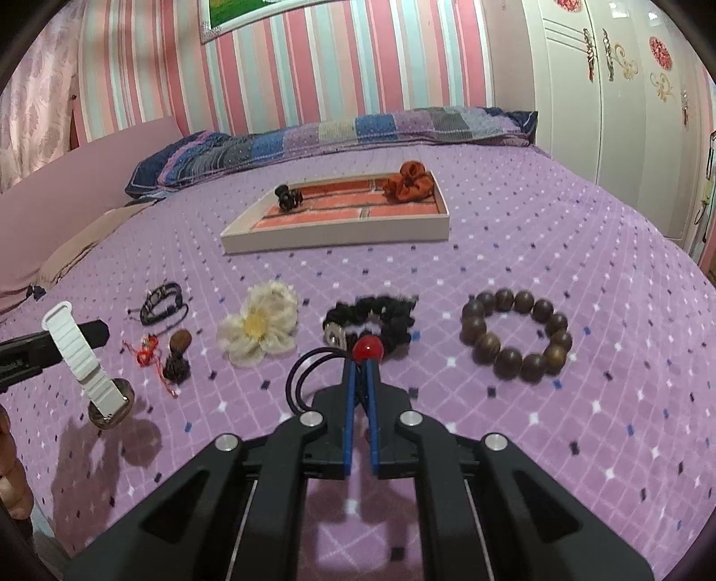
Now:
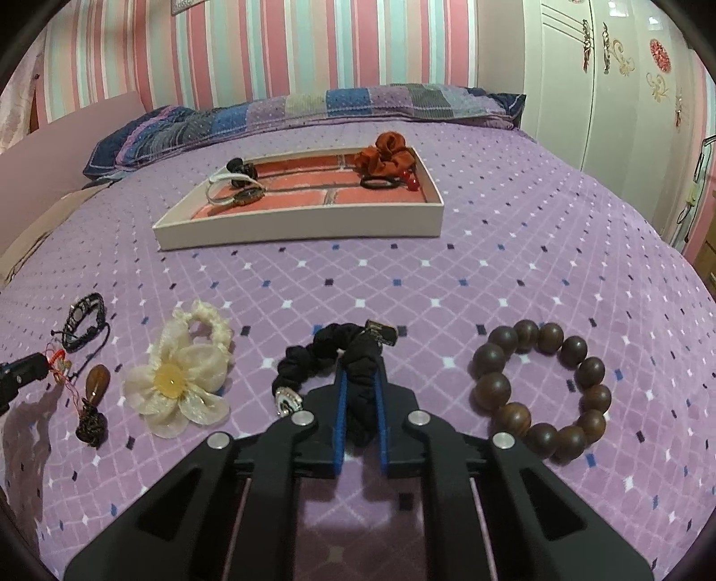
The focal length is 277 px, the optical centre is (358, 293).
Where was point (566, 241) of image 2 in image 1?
[554, 239]
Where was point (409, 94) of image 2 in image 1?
[431, 119]
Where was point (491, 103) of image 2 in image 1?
[507, 122]
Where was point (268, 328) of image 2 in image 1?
[322, 300]
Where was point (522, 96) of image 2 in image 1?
[535, 113]
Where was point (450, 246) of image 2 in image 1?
[455, 246]
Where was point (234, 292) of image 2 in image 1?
[295, 280]
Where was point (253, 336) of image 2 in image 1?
[311, 305]
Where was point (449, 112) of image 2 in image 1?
[468, 134]
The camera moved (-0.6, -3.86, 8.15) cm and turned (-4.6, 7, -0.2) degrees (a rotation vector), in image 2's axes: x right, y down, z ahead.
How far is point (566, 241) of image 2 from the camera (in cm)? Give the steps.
Match in image 1: (554, 239)
Lens distortion: too large to triangulate
Depth by eye ≈ 24.4 cm
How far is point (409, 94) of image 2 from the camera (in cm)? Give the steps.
Match in image 1: (431, 119)
Lens distortion: too large to triangulate
Depth by eye ≈ 87.3 cm
